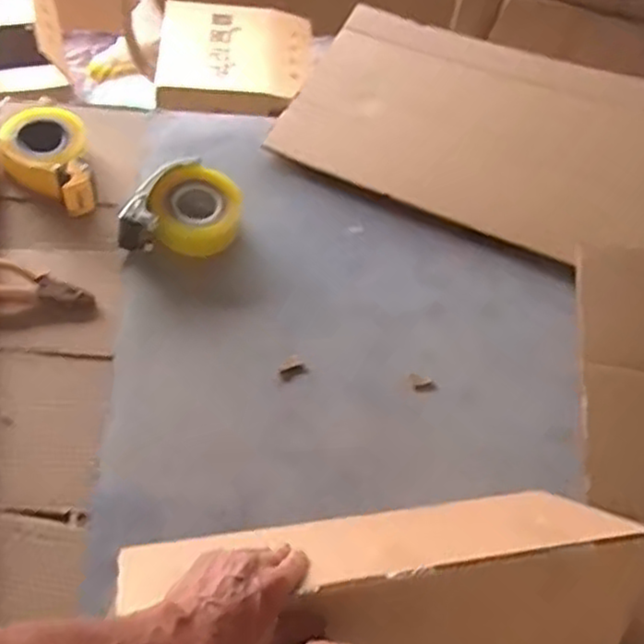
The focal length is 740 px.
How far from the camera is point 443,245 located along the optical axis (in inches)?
42.96

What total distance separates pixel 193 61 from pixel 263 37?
0.689 feet

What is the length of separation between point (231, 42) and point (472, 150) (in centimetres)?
101.4

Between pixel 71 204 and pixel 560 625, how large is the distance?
0.763 metres

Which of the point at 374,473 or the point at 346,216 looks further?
the point at 346,216

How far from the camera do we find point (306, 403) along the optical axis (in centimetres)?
90.5

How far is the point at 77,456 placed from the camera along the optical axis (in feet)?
2.684

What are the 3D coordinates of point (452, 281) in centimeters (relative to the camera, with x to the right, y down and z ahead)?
(18.1, -5.8, 107.1)

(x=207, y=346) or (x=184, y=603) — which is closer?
(x=184, y=603)

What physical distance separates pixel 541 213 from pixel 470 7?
89.5 centimetres

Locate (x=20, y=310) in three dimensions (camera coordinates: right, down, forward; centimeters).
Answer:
(-38.1, -1.4, 89.0)

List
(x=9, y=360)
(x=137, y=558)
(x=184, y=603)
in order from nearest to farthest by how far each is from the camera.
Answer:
(x=184, y=603)
(x=137, y=558)
(x=9, y=360)

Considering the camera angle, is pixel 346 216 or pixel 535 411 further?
pixel 346 216

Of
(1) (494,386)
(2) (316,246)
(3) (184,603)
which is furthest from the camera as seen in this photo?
(2) (316,246)

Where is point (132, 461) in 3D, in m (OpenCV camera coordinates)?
(-0.221, 0.161, 0.834)

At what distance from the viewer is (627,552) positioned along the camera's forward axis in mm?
681

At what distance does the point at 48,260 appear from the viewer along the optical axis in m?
0.928

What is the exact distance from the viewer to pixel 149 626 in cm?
50.6

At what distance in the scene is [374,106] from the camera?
1.164 metres

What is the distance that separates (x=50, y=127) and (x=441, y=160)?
583mm

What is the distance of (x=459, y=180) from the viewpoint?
44.56 inches

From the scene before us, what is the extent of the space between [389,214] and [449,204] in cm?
9.1

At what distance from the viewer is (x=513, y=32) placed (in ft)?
5.836
